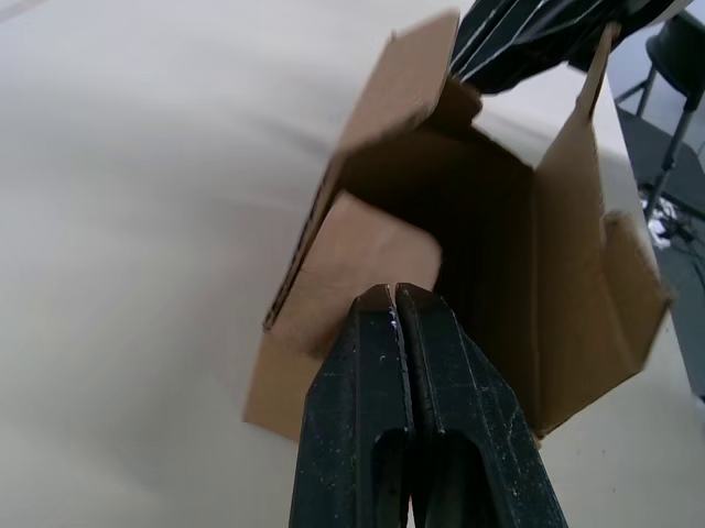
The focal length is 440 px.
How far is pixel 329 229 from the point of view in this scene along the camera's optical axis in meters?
0.102

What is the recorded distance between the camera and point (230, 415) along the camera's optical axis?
0.133 meters

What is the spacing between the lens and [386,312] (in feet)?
0.250

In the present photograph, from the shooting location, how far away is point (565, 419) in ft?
0.271

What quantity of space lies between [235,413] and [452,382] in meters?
0.093

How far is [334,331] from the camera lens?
9.2cm

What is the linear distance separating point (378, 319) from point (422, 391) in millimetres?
16

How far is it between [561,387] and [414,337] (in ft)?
0.126

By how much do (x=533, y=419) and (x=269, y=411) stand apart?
73 millimetres

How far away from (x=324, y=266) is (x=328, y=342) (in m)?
0.017

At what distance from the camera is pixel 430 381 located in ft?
0.203

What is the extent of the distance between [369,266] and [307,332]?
20 millimetres

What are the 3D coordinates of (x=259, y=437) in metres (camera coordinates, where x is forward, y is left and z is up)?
(0.131, 0.028, -0.054)

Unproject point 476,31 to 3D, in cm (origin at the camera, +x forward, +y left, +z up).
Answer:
(12.1, -3.5, 6.4)

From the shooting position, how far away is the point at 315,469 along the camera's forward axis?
0.054m

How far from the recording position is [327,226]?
3.95 inches

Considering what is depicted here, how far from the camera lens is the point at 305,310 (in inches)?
3.65

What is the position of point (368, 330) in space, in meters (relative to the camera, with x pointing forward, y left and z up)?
(0.071, -0.003, -0.011)
